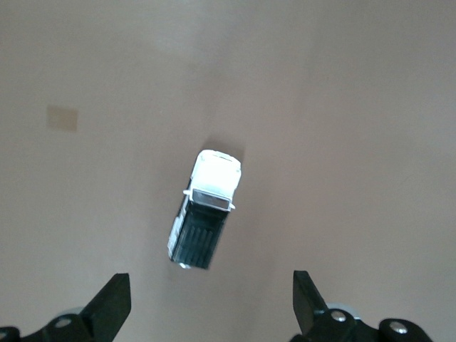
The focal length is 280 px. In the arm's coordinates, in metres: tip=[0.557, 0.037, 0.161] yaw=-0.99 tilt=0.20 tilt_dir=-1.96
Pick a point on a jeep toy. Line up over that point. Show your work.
Jeep toy: pixel (204, 208)
Spot straight below the gripper: (205, 203)
Error right in the image: about -0.001 m
Error up in the image: about -0.004 m
Image right, in the arm's axes = (cos(yaw), sin(yaw)) = (cos(-0.99), sin(-0.99)) = (0.549, -0.836)
Image up, in the arm's axes = (-sin(yaw), cos(yaw)) = (0.836, 0.549)
Move = error right * image right + error up * image up = -0.001 * (0.549, -0.836) + (-0.004) * (0.836, 0.549) = (-0.004, -0.001) m
Target = tip + move = (0.557, 0.037) + (-0.004, -0.001) = (0.553, 0.036) m
Length of the move = sqrt((-0.004)^2 + (-0.001)^2) = 0.004 m
Already lined up (within 0.02 m)? 0.004 < 0.02, so yes
